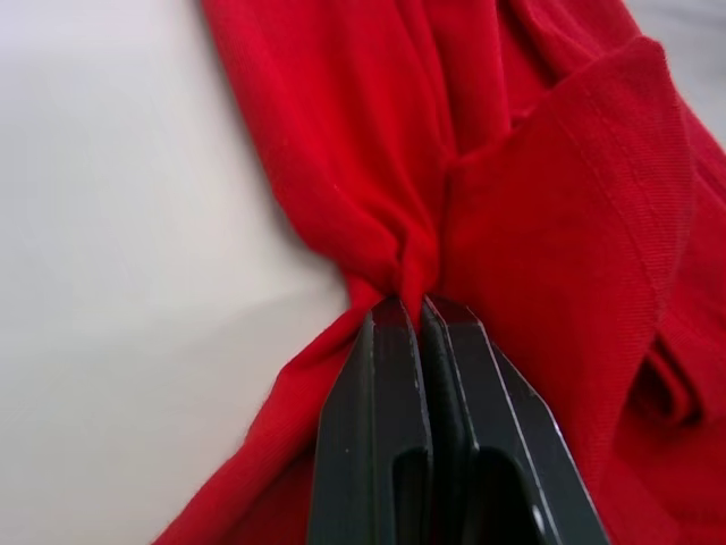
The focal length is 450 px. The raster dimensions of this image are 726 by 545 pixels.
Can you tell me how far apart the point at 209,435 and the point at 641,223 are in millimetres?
86

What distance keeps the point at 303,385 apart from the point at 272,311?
0.066 ft

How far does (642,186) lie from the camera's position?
0.077 metres

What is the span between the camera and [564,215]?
8.3cm

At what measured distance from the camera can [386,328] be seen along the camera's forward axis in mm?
73

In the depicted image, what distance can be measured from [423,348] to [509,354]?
0.018 metres

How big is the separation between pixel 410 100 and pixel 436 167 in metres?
0.019

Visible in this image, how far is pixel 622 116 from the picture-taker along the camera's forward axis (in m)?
0.080

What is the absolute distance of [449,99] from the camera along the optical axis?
0.121 metres

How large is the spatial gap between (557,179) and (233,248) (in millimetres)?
68

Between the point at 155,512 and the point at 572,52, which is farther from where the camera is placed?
the point at 572,52

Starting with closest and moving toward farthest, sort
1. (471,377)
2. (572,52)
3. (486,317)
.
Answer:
(471,377), (486,317), (572,52)

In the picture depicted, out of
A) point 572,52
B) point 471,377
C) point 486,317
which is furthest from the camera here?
point 572,52

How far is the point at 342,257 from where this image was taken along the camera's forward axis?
9.5 cm

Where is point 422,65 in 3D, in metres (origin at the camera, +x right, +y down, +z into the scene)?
(0.016, -0.055, 0.118)

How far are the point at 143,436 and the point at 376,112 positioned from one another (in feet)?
0.280

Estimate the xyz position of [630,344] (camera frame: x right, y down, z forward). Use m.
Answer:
(0.044, 0.012, 0.073)

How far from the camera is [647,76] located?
80mm

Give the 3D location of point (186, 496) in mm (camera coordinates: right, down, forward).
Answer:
(-31, 39, 77)

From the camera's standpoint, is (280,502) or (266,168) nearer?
(280,502)

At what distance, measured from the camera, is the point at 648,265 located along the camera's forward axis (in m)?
0.075

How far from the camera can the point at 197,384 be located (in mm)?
85

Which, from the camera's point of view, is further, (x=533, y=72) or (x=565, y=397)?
(x=533, y=72)
